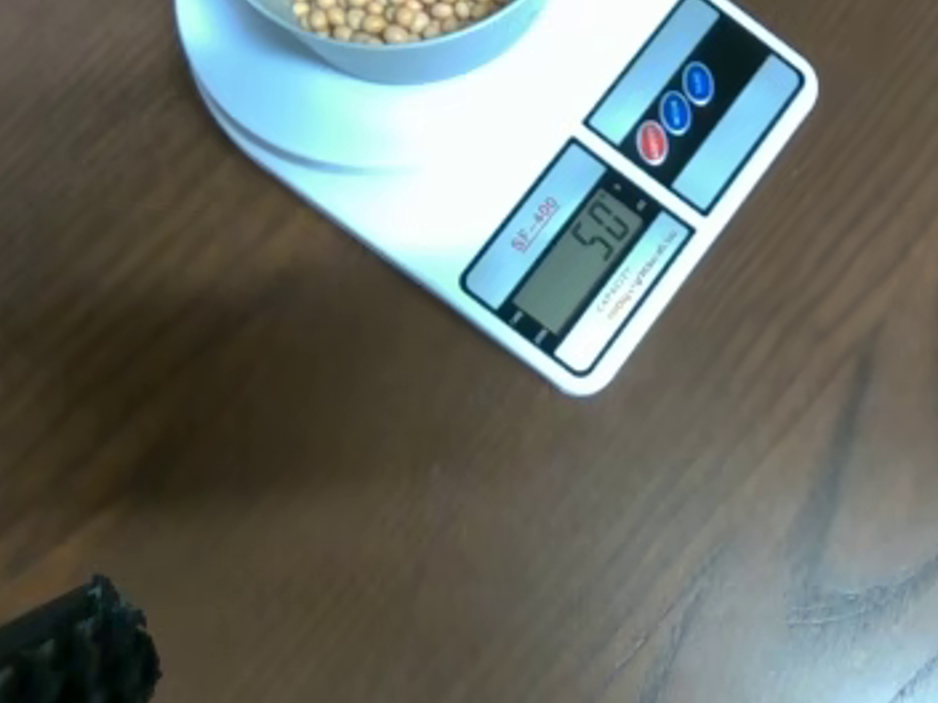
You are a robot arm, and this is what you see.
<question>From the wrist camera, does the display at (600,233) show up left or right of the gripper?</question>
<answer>right</answer>
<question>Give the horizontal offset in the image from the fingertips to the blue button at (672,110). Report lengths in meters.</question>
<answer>right 0.042</answer>
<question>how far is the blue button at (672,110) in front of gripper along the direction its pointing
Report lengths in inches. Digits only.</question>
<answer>9.7</answer>
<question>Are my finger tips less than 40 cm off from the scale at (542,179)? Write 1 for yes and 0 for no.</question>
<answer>1</answer>
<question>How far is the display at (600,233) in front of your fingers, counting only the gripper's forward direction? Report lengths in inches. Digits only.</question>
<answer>8.6</answer>
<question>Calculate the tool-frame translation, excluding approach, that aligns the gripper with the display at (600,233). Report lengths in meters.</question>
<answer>right 0.015 / down 0.027</answer>
